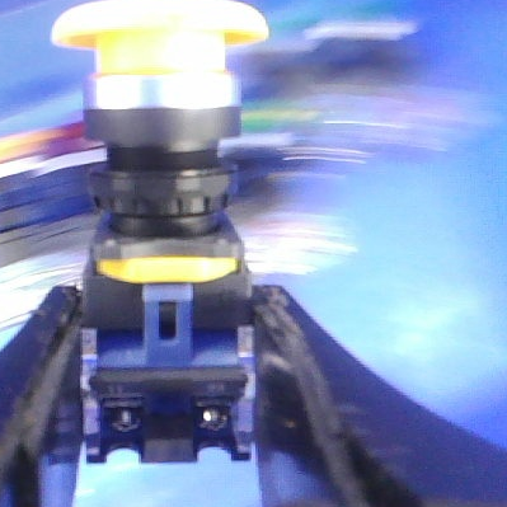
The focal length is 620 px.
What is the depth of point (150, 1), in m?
0.10
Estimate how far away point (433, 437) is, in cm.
7.0
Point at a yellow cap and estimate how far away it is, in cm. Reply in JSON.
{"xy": [141, 36], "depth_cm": 10.4}
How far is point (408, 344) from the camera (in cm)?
30.7
